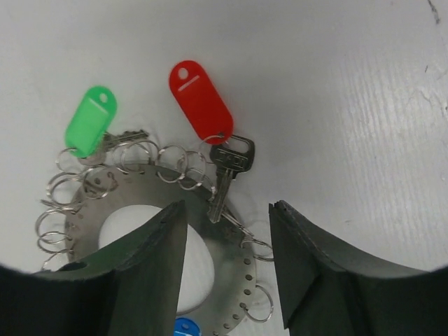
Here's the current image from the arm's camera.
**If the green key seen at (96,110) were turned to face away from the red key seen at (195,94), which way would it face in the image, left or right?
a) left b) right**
a) left

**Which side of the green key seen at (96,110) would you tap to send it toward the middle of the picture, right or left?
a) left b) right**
a) left

